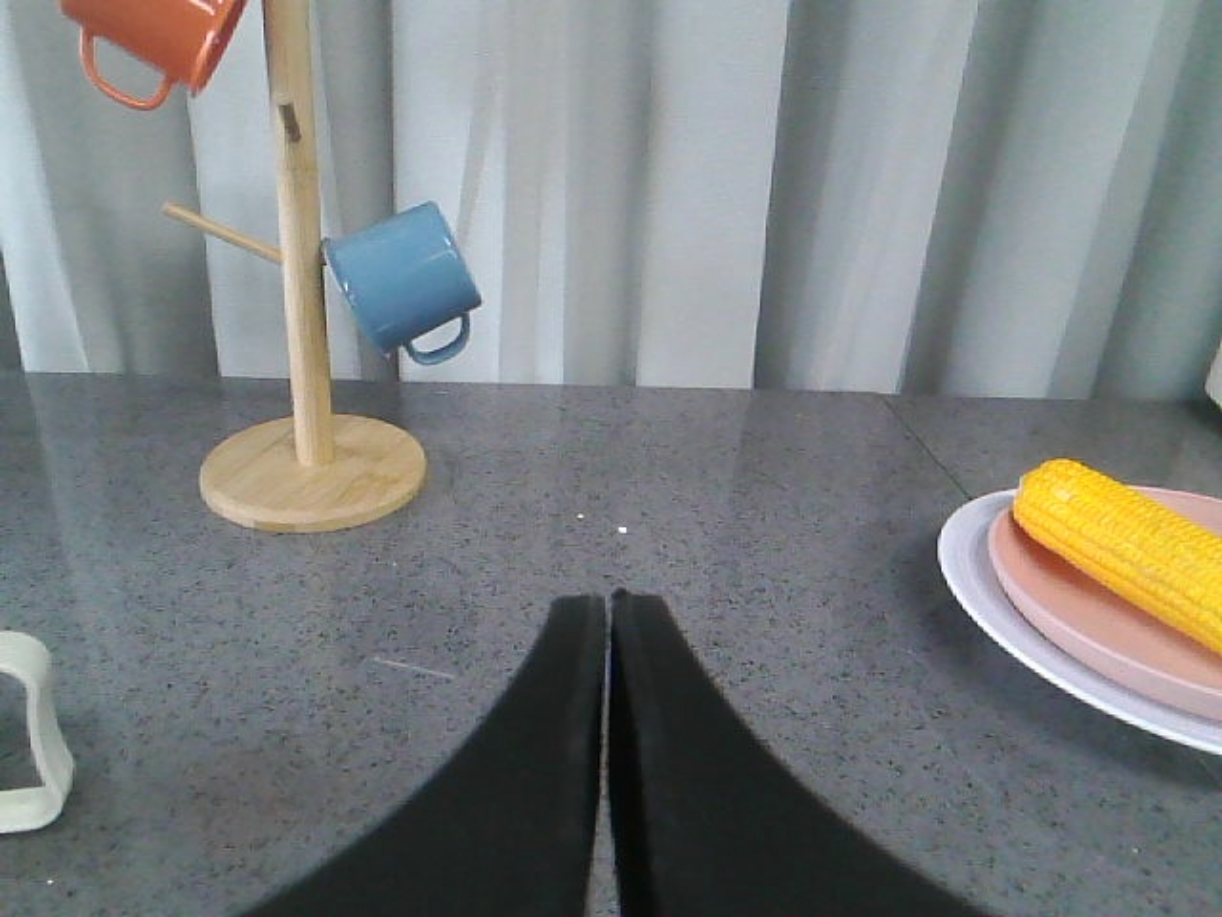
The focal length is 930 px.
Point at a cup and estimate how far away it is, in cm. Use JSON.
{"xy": [401, 272], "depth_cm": 51.0}
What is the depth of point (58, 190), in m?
0.631
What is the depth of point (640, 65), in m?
0.656
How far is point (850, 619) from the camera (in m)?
0.494
